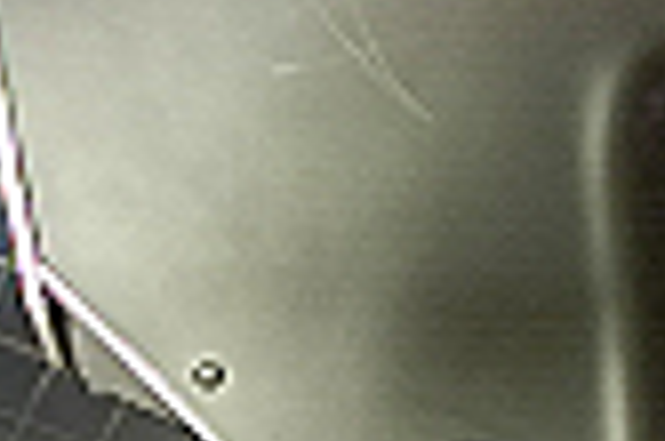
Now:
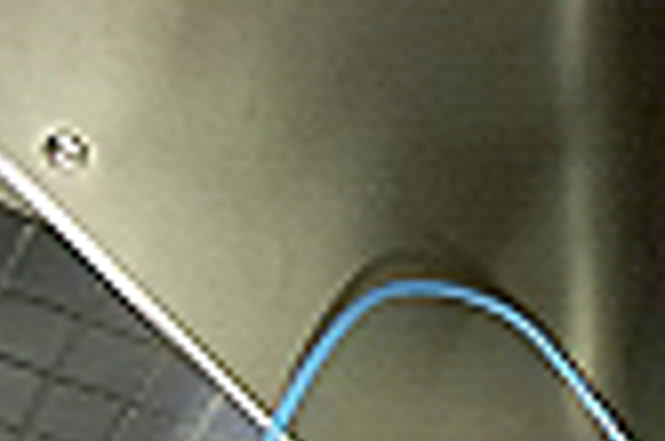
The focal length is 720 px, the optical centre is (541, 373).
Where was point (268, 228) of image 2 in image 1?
[360, 424]
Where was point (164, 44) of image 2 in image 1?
[286, 292]
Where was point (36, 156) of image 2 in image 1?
[188, 383]
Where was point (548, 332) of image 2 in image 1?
out of view
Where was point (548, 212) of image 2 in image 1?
[586, 395]
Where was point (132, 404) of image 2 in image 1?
out of view
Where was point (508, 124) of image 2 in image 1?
[551, 329]
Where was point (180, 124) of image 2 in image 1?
[295, 350]
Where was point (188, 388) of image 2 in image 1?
out of view
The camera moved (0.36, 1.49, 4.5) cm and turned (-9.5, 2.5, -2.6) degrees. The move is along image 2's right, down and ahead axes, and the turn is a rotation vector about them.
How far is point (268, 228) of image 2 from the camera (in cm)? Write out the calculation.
Same point in image 1: (360, 424)
Lens distortion: small
Without the rotation = (360, 424) rotated by (9.5, -2.5, 2.6) degrees = (326, 295)
Shift in y = 295 - 228 = 67 px
Pixels from centre = 295 - 373 = -78 px
Depth = (focal length · move down - pixels from centre · move ahead) / shift = (720 · 1.49 - (-78) · 4.5) / 67 = (1072.8 - (-351)) / 67 = 1423.8 / 67 = 21.3 cm
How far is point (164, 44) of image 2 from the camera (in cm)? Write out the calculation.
Same point in image 1: (286, 292)
Lens distortion: small
Without the rotation = (286, 292) rotated by (9.5, -2.5, 2.6) degrees = (247, 152)
Shift in y = 152 - 44 = 108 px
Pixels from centre = 152 - 373 = -221 px
Depth = (focal length · move down - pixels from centre · move ahead) / shift = (720 · 1.49 - (-221) · 4.5) / 108 = (1072.8 - (-994.5)) / 108 = 2067.3 / 108 = 19.1 cm
